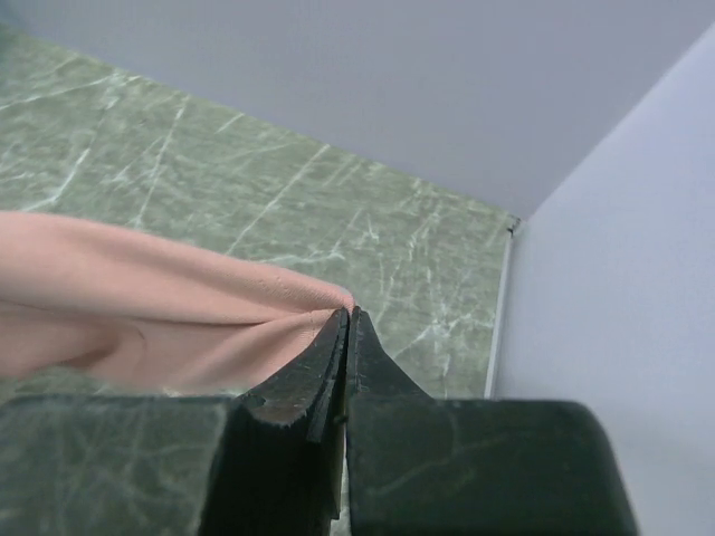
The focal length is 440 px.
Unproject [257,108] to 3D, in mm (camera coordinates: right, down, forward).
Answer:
(-176, -255, 710)

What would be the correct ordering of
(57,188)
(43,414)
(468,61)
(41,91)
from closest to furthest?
(43,414) → (468,61) → (57,188) → (41,91)

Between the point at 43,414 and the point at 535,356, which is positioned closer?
the point at 43,414

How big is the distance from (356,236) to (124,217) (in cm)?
32.2

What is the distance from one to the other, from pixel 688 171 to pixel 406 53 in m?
0.350

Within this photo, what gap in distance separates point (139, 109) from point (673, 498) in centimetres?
79.5

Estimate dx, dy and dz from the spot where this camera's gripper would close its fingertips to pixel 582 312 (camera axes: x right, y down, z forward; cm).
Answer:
(25.0, 3.4, 34.5)

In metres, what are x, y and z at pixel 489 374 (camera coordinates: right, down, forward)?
(0.170, 0.150, 0.603)

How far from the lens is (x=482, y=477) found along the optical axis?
0.030 m

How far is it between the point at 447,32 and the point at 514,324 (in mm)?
403

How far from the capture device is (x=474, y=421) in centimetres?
3.3

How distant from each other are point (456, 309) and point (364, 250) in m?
0.159

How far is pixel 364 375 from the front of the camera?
8.9cm

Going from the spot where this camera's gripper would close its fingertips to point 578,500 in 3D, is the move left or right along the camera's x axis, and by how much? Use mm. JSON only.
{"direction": "right", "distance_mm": 20}

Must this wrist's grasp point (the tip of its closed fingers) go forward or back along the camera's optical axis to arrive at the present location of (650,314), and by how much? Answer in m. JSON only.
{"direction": "forward", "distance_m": 0.241}

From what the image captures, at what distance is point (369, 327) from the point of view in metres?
0.125

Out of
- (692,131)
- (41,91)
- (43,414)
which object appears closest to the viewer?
(43,414)

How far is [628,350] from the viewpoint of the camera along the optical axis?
402mm

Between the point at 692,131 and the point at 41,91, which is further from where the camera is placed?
the point at 41,91

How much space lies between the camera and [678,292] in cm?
36.9

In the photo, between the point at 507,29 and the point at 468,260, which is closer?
the point at 507,29

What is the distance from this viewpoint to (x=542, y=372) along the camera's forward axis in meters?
0.532

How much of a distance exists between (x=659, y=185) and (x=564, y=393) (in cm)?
23.6

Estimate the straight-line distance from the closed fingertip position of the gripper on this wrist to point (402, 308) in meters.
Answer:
0.476

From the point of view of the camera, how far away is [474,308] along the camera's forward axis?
645mm

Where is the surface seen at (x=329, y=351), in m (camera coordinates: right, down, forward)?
(-0.009, 0.020, 0.104)

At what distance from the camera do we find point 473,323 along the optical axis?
24.94 inches
